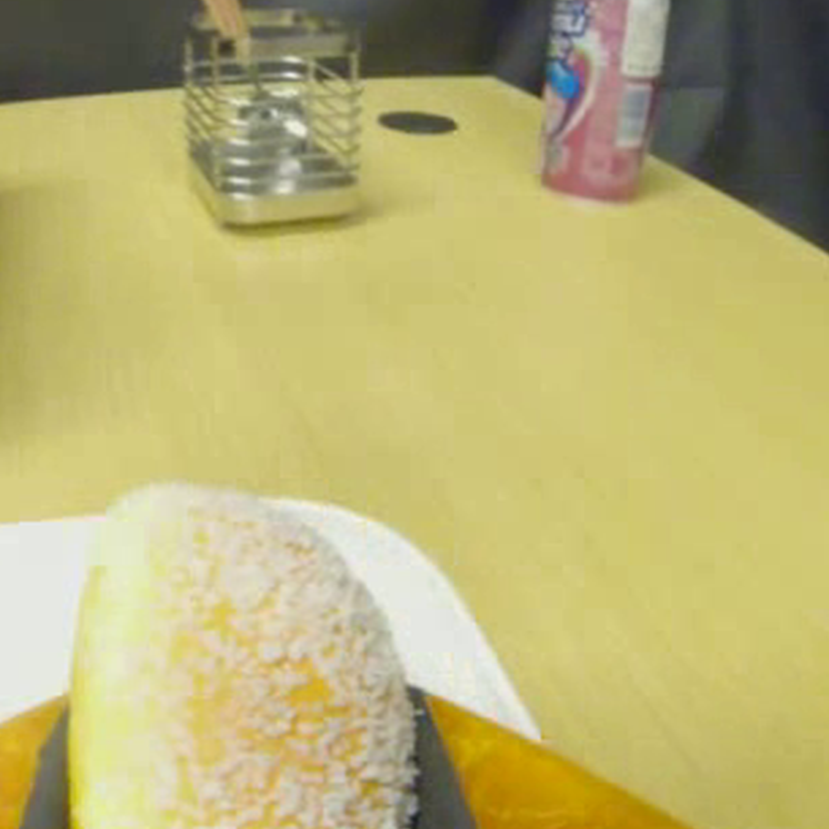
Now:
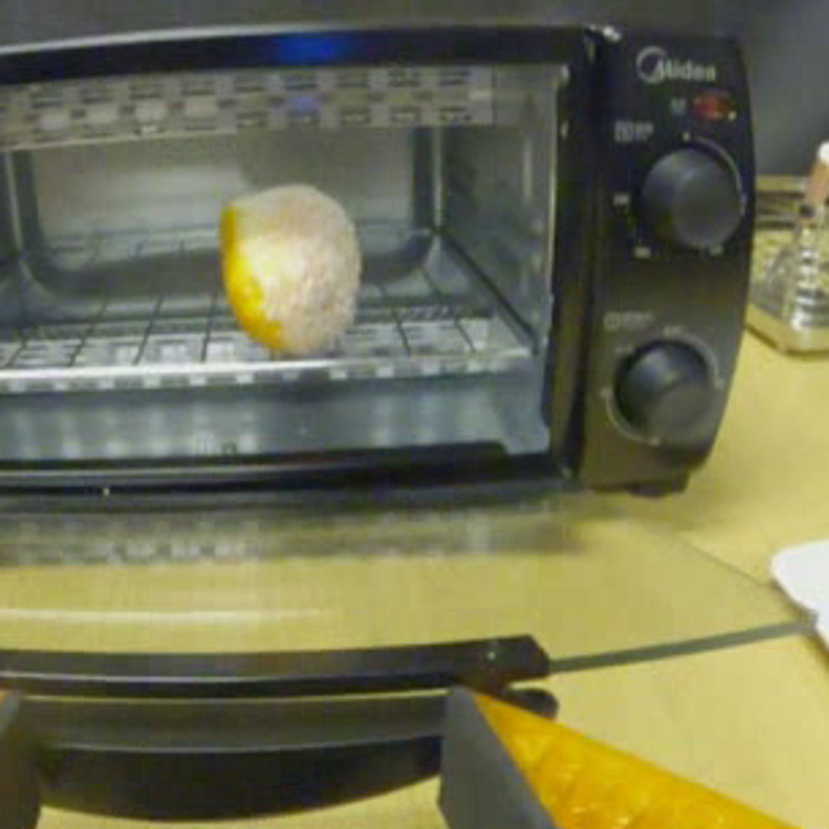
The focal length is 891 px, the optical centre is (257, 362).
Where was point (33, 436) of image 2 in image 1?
out of view
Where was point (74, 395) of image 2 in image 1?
out of view
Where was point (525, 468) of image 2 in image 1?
out of view
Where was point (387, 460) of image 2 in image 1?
out of view
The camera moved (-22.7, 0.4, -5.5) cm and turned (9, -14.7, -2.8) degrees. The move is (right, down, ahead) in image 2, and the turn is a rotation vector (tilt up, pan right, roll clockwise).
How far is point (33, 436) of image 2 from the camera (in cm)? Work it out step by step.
Match in image 1: out of view, so can't triangulate
Estimated depth ≈ 36.2 cm
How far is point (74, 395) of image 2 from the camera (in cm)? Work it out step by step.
Match in image 1: out of view, so can't triangulate
Estimated depth ≈ 38.5 cm
